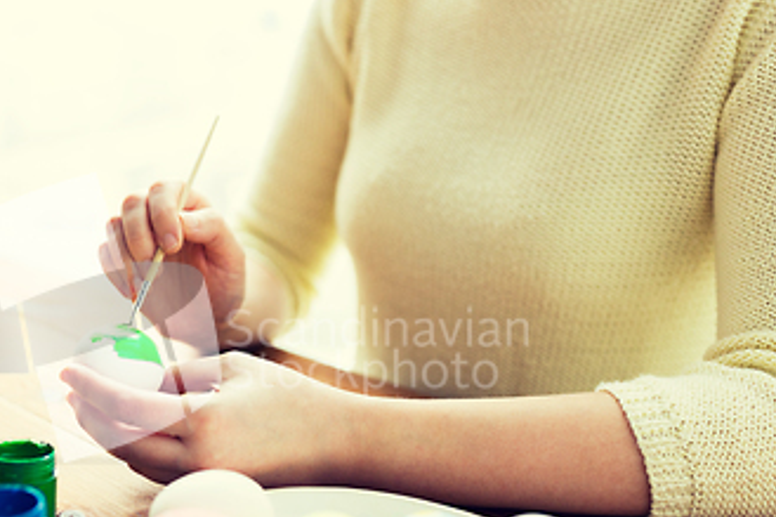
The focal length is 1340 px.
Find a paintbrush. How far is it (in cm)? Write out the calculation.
Position in the image: (159, 249)
Opposite edges: (130, 324), (218, 116)
Size in pixels = √((218 - 130)² + (324 - 116)²) = 226 px
Real size ≈ 13.1 cm
Distance from the camera = focal length × real size / size in pixels = 1340 × 13.1 / 226 = 77.7 cm
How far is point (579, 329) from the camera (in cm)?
88.2
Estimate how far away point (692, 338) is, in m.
0.903
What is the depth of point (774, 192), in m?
0.715
